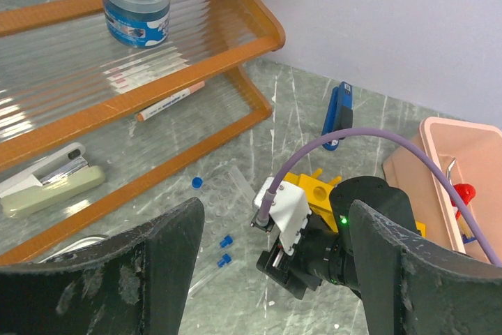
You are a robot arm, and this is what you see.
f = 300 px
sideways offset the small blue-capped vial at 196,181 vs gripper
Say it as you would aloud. One hundred ten millimetres left
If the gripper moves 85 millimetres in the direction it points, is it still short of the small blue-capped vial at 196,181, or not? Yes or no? Yes
